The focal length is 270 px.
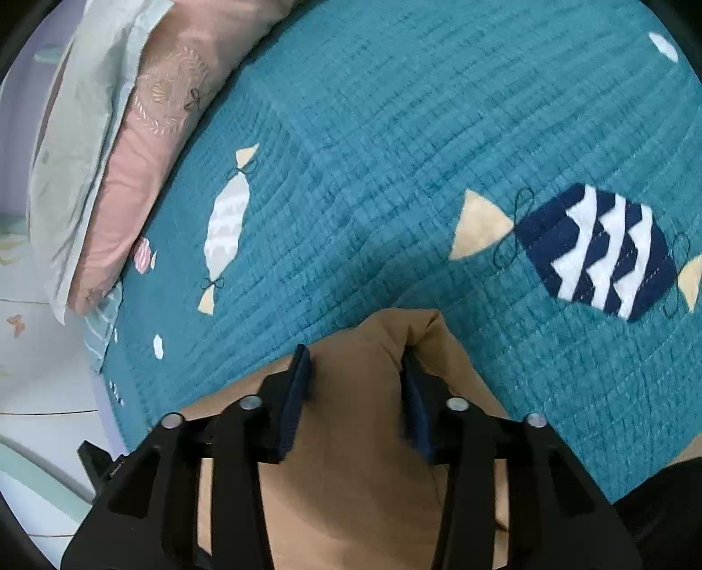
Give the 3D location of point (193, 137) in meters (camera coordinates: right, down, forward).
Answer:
(-0.226, -0.213, 0.293)

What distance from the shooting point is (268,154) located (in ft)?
0.674

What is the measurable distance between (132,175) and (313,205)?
325 millimetres

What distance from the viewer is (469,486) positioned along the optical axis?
0.045 m

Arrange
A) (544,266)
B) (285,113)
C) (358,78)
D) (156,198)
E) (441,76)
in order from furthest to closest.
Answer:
1. (156,198)
2. (285,113)
3. (358,78)
4. (441,76)
5. (544,266)

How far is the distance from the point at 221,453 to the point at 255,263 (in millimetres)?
170

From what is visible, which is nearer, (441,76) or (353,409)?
(353,409)

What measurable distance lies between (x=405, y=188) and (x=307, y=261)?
78mm

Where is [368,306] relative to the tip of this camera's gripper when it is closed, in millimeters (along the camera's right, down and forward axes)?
(8, -25, 24)

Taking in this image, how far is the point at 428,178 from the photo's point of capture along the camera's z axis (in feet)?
0.451

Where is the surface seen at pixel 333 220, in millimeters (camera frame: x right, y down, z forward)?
(-12, -42, 166)

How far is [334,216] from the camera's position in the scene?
16.6 cm

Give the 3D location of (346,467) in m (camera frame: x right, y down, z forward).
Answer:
(-0.002, 0.075, 0.095)

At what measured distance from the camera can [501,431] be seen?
66 mm

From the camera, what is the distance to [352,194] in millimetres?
159

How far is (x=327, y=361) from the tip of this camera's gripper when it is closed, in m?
0.018

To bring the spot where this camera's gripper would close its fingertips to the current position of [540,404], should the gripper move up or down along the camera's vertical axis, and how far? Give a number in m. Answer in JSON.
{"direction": "down", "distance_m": 0.022}

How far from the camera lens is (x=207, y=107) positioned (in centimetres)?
26.8

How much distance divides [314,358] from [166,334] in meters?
0.299

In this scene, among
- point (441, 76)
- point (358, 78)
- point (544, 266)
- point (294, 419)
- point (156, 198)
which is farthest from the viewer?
point (156, 198)

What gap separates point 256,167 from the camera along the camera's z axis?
213mm

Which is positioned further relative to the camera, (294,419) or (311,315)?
(311,315)

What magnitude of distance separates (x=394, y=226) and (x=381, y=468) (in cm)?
12.0

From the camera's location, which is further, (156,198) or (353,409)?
(156,198)

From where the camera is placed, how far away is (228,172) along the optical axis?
9.39 inches

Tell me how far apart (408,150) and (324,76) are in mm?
121

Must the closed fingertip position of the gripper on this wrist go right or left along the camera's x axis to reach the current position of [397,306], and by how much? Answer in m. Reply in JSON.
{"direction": "right", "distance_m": 0.023}
